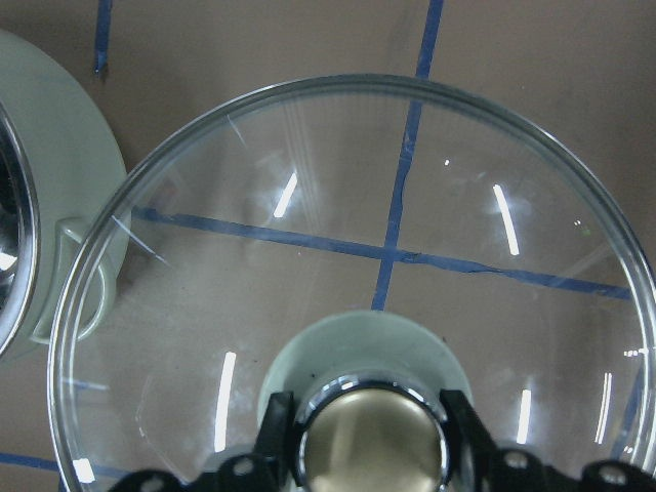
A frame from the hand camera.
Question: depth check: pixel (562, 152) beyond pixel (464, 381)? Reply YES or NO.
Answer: YES.

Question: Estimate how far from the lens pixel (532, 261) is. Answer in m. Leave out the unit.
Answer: 0.346

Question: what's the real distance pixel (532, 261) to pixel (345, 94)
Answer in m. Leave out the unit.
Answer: 0.221

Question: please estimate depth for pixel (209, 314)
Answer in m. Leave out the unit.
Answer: 0.381

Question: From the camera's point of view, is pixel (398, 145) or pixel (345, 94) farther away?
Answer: pixel (398, 145)

